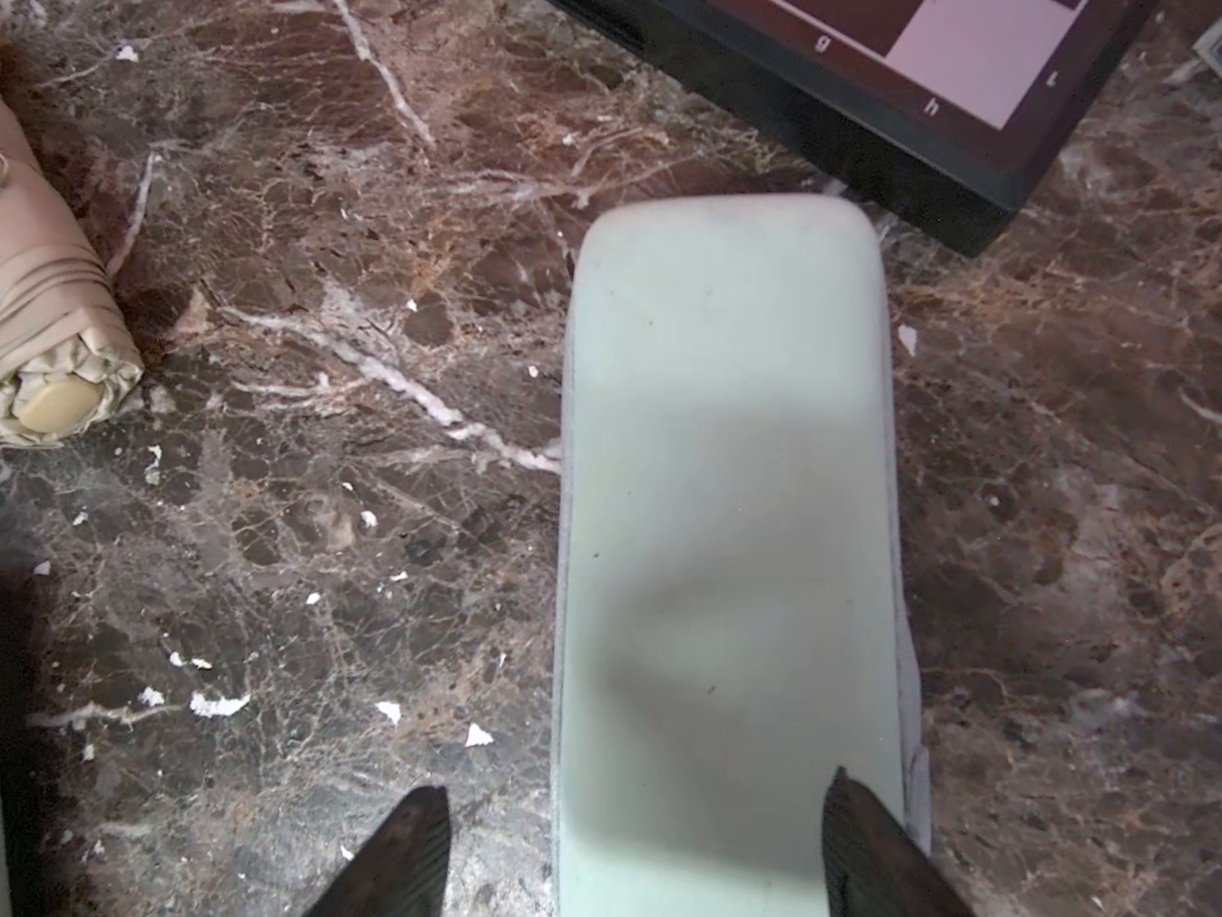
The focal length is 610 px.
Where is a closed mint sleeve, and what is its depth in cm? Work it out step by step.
Position in the image: (725, 494)
Opposite edges: (557, 604), (903, 592)
Apparent size = sqrt((903 - 557)^2 + (604 - 592)^2) = 346 px
Actual size: about 7.4 cm
Distance = focal length * actual size / apparent size = 610 * 7.4 / 346 = 13.0 cm
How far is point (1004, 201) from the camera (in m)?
0.150
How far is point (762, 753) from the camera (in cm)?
12.6
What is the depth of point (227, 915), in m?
0.184
